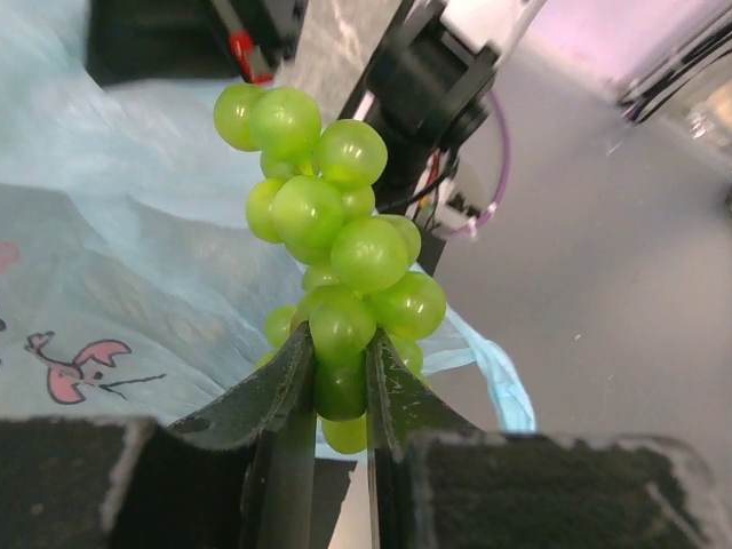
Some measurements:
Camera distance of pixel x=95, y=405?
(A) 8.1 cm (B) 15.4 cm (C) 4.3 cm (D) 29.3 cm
(D)
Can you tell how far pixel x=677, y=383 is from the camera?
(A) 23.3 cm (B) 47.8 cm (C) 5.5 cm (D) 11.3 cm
(B)
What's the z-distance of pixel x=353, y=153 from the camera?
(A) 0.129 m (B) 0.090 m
(A)
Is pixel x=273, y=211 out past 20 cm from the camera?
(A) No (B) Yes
(A)
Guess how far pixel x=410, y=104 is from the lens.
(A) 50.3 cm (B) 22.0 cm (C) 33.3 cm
(C)
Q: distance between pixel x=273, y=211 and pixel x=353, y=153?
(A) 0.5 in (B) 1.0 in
(B)
